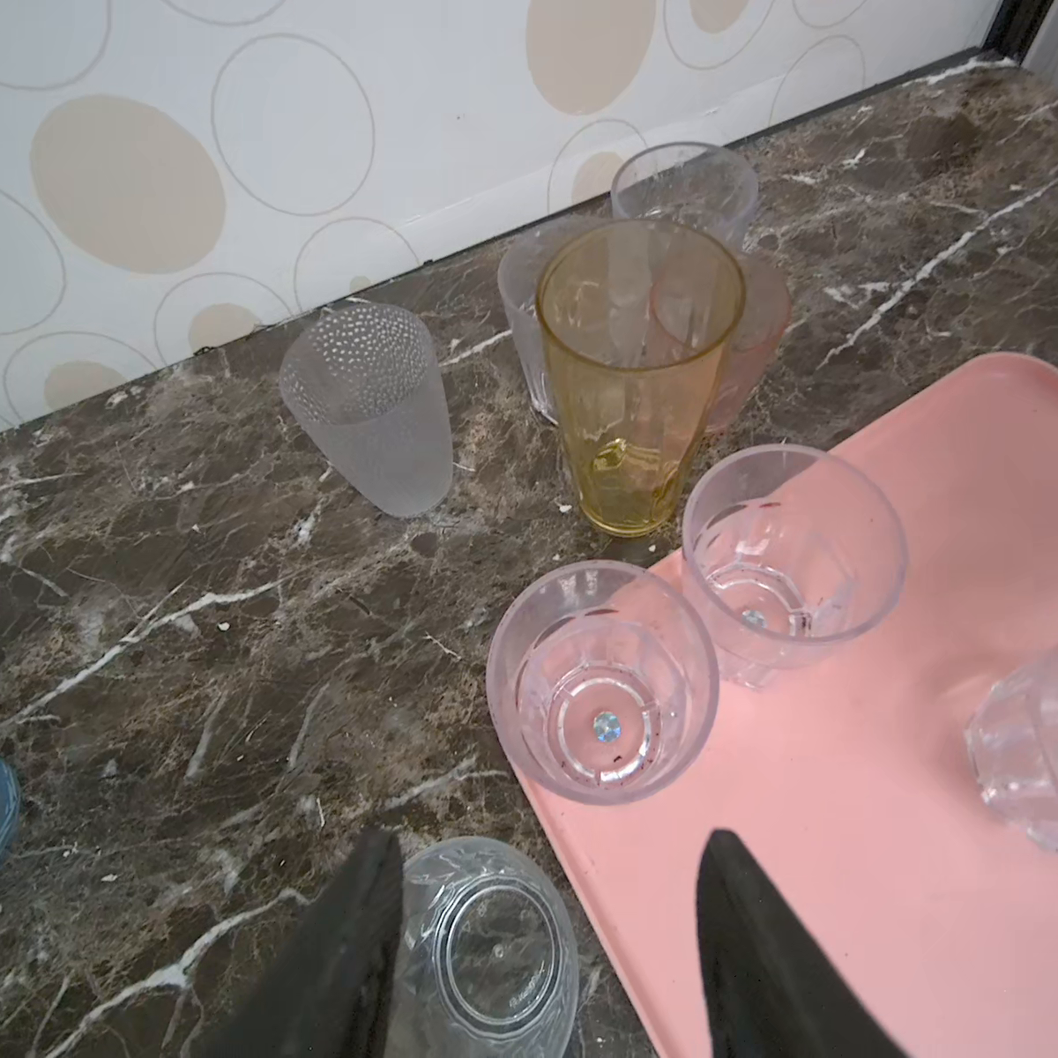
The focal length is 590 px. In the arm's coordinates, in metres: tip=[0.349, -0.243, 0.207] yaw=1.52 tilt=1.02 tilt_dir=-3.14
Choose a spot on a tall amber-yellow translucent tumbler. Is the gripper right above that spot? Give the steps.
Tall amber-yellow translucent tumbler: at (627, 416)
Spot straight below the gripper: (583, 904)
Offset right in the image ≈ 0.029 m
Offset up in the image ≈ 0.157 m
Image right, in the arm's axes = (cos(yaw), sin(yaw)) = (cos(1.52), sin(1.52)) = (0.051, 0.999)
Image up, in the arm's axes = (-sin(yaw), cos(yaw)) = (-0.999, 0.051)
Move = offset right × image right + offset up × image up = 0.029 × (0.051, 0.999) + 0.157 × (-0.999, 0.051) = (-0.155, 0.037) m
New position = tip + move = (0.349, -0.243) + (-0.155, 0.037) = (0.194, -0.206) m
Length of the move = √((-0.155)² + 0.037²) = 0.159 m
Lined up (within 0.02 m)? 0.159 ≥ 0.02, so no
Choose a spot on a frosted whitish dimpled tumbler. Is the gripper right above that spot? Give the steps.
Frosted whitish dimpled tumbler: at (362, 376)
Spot straight below the gripper: (583, 904)
Offset right in the image ≈ -0.106 m
Offset up in the image ≈ 0.228 m
Image right, in the arm's axes = (cos(yaw), sin(yaw)) = (cos(1.52), sin(1.52)) = (0.051, 0.999)
Image up, in the arm's axes = (-sin(yaw), cos(yaw)) = (-0.999, 0.051)
Move = offset right × image right + offset up × image up = -0.106 × (0.051, 0.999) + 0.228 × (-0.999, 0.051) = (-0.233, -0.094) m
New position = tip + move = (0.349, -0.243) + (-0.233, -0.094) = (0.116, -0.337) m
Length of the move = √((-0.233)² + (-0.094)²) = 0.251 m
Lined up (within 0.02 m)? 0.251 ≥ 0.02, so no
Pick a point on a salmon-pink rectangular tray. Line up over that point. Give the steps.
Salmon-pink rectangular tray: at (1003, 949)
Spot straight below the gripper: (583, 904)
Offset right in the image ≈ 0.168 m
Offset up in the image ≈ -0.017 m
Image right, in the arm's axes = (cos(yaw), sin(yaw)) = (cos(1.52), sin(1.52)) = (0.051, 0.999)
Image up, in the arm's axes = (-sin(yaw), cos(yaw)) = (-0.999, 0.051)
Move = offset right × image right + offset up × image up = 0.168 × (0.051, 0.999) + (-0.017) × (-0.999, 0.051) = (0.026, 0.167) m
New position = tip + move = (0.349, -0.243) + (0.026, 0.167) = (0.375, -0.076) m
Length of the move = √(0.026² + 0.167²) = 0.169 m
Lined up to begin with (within 0.02 m)? 0.169 ≥ 0.02, so no
